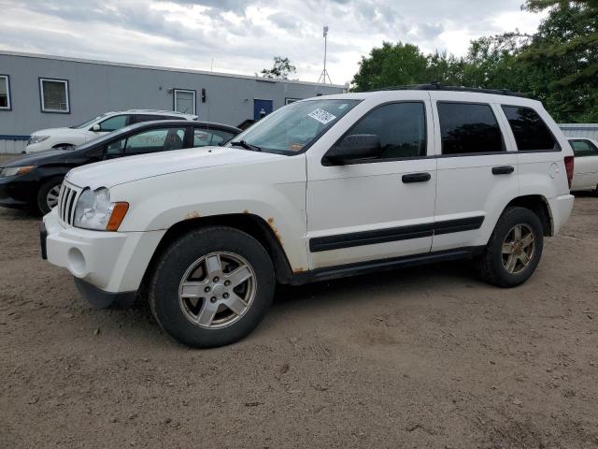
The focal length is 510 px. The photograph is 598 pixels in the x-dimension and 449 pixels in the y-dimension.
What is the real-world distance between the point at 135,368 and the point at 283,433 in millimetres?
1108

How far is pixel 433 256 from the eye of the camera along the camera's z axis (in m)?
4.23

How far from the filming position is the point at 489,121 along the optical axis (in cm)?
448

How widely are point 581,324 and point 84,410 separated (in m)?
3.57

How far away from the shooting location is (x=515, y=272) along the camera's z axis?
186 inches

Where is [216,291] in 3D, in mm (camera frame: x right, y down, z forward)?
(-537, 434, 3295)

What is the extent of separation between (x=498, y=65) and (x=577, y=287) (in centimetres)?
4145

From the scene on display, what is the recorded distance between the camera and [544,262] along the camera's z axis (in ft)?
18.7

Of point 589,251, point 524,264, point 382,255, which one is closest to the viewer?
point 382,255

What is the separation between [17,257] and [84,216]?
8.97 ft

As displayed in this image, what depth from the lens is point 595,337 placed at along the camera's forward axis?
3713mm

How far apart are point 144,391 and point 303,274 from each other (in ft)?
4.37

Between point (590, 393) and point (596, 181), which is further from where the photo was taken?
point (596, 181)

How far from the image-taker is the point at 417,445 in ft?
7.98

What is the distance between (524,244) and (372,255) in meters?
1.75

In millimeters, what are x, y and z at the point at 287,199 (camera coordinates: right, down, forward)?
(-80, -169, 3459)

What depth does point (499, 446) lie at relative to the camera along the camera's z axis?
2.43 meters

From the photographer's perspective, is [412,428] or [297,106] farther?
[297,106]

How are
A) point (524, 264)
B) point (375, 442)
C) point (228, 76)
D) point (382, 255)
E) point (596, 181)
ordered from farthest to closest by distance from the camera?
point (228, 76) → point (596, 181) → point (524, 264) → point (382, 255) → point (375, 442)

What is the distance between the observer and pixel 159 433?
8.12ft

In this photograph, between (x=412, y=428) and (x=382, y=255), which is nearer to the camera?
(x=412, y=428)

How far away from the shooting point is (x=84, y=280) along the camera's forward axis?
10.1 feet

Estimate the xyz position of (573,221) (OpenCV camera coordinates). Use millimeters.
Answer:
(4574, -55, 8469)
